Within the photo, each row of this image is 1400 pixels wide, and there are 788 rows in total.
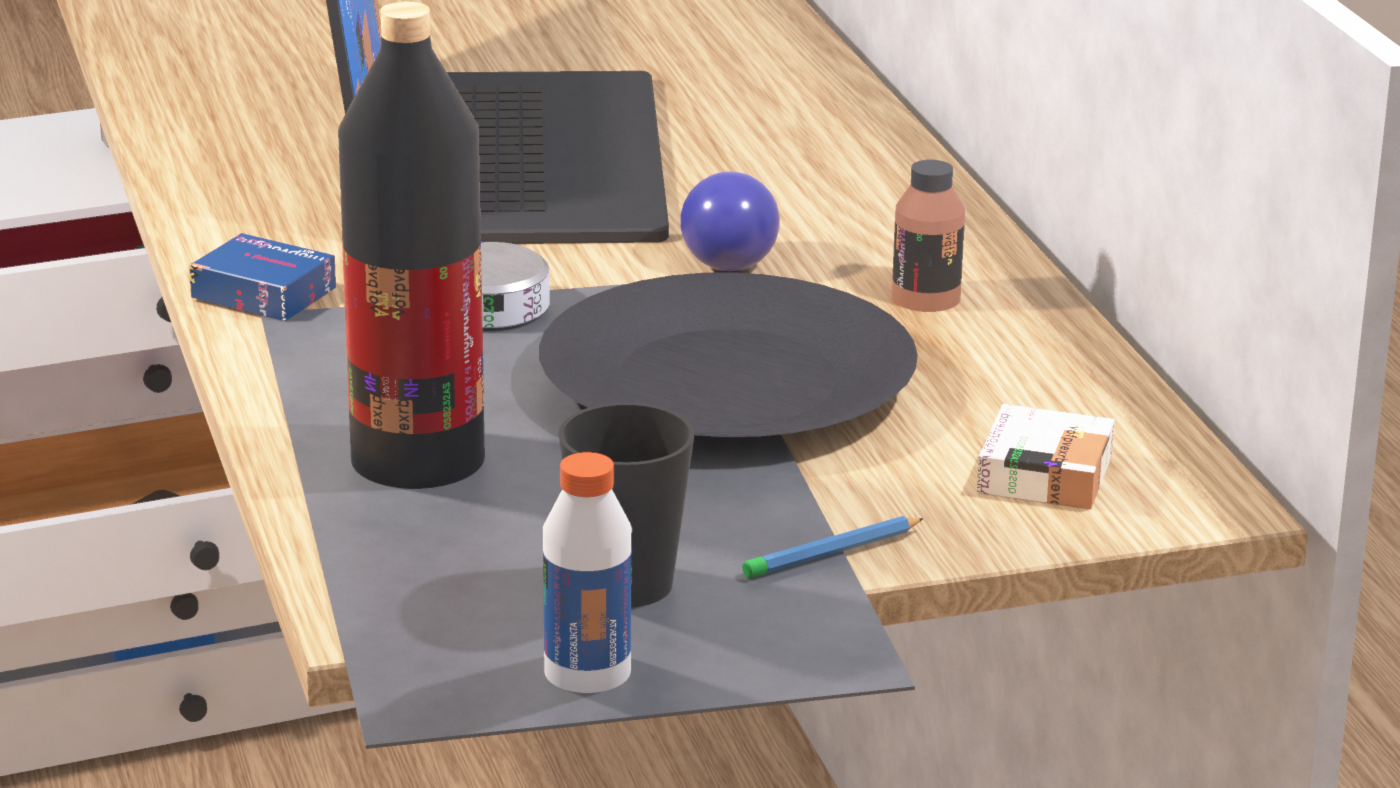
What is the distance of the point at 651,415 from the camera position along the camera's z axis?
2.03 metres

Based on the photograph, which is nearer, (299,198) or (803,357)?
(803,357)

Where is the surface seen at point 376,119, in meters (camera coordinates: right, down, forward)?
(-0.199, -0.169, 2.049)

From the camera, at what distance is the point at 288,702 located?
3318mm

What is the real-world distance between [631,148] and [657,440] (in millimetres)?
656

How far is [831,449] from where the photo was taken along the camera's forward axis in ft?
7.25

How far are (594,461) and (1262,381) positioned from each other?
53.1 cm

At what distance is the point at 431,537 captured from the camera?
6.858ft

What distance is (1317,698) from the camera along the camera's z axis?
217.2 cm

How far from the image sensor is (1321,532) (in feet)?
7.01

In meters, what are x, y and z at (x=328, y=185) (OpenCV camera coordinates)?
(-0.291, -0.163, 2.602)

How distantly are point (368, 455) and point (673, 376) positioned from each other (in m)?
0.25

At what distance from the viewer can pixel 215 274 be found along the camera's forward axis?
2385 mm

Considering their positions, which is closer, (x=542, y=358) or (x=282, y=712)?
(x=542, y=358)

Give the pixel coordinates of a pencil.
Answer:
[828, 546]

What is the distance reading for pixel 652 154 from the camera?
8.646 feet

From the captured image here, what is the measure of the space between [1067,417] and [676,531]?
0.33m

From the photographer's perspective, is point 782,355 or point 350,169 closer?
point 350,169
